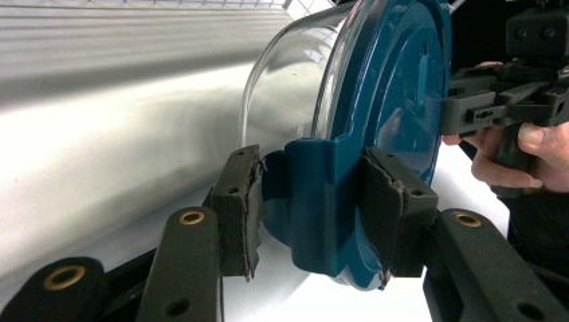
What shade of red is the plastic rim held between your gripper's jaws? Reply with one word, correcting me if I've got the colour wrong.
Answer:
Blue
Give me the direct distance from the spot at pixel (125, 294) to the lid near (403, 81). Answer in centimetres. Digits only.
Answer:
13.1
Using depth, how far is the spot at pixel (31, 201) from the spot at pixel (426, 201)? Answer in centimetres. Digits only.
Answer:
16.1
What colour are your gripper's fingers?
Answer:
Your gripper's fingers are black.
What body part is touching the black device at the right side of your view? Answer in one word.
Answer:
Hand
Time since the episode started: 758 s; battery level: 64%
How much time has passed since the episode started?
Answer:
758 s
